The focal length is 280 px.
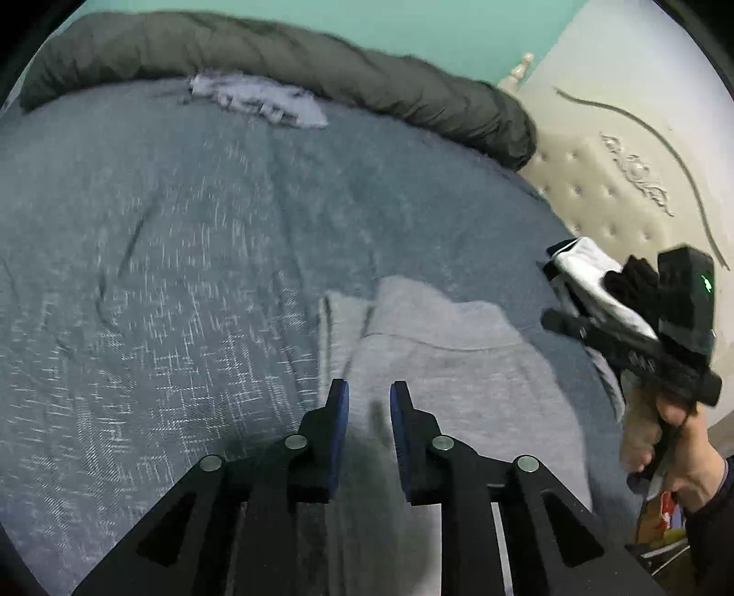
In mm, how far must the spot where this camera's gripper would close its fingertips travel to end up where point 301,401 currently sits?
71

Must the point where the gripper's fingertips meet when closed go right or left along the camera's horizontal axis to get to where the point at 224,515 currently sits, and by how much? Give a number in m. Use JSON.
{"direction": "left", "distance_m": 0.036}

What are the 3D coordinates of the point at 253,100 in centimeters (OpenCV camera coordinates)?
(-21.5, -40.9, 38.8)

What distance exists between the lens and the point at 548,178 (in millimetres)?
816

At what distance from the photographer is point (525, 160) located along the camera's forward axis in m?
0.85

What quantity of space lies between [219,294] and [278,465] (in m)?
0.17

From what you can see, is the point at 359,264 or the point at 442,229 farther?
the point at 442,229

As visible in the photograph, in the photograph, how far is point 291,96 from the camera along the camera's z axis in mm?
480

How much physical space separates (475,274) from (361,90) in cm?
60.2

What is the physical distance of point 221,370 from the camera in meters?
0.17

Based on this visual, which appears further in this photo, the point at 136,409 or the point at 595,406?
the point at 595,406

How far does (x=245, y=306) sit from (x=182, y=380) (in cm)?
7.4

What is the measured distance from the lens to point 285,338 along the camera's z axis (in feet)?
0.66

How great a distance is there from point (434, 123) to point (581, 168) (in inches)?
21.76

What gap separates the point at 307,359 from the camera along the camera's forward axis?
200mm

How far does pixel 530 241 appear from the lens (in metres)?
0.58

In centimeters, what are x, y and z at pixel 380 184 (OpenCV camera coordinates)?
(2.0, -20.8, 41.2)

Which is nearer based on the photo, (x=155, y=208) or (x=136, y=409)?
(x=136, y=409)

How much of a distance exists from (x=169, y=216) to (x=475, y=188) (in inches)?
25.91

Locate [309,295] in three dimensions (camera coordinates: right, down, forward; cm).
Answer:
(-4.8, -1.8, 23.3)

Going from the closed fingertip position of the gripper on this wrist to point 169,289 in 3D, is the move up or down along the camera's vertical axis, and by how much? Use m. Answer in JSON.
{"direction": "up", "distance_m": 0.056}

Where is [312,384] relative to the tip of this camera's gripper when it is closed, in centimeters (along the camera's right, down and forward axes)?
(-3.8, 1.2, 6.1)

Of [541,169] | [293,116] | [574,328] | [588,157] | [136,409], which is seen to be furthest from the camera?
[541,169]

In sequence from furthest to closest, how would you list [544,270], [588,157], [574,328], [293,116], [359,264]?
[588,157]
[544,270]
[293,116]
[359,264]
[574,328]

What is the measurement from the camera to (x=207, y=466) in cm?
6.2

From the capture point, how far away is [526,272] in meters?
0.47

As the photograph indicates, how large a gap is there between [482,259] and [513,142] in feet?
2.40
